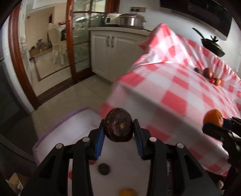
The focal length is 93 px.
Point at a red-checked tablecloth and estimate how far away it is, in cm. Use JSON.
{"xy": [181, 90], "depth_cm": 19.4}
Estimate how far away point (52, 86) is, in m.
1.195
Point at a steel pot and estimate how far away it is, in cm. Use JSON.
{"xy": [131, 21], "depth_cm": 72.8}
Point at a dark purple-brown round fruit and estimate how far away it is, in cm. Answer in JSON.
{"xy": [119, 125], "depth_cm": 10.2}
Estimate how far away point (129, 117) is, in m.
0.112
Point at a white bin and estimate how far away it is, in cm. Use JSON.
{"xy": [72, 131], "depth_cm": 27.2}
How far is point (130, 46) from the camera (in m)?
0.737
